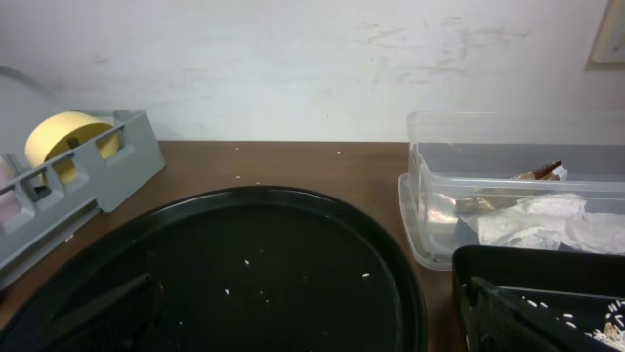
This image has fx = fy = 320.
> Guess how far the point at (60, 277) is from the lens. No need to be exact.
0.32 metres.
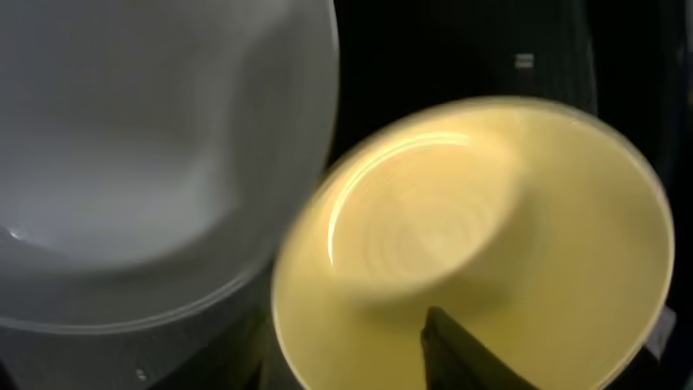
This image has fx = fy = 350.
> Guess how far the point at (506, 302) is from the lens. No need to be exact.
0.15 metres.
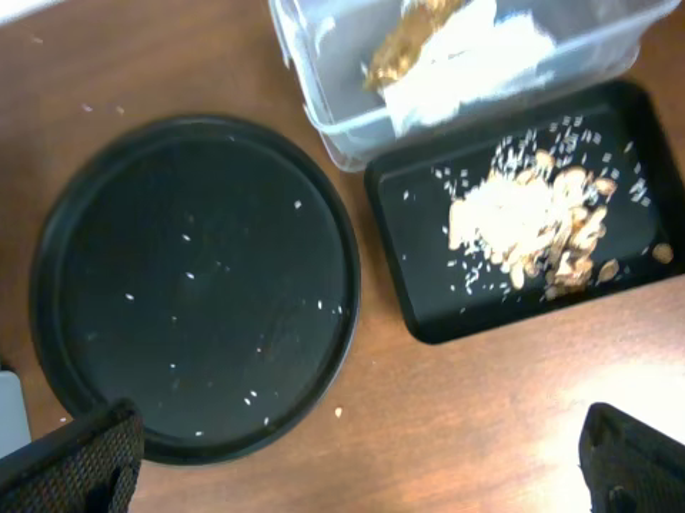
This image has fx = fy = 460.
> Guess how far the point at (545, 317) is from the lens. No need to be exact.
0.43 metres.
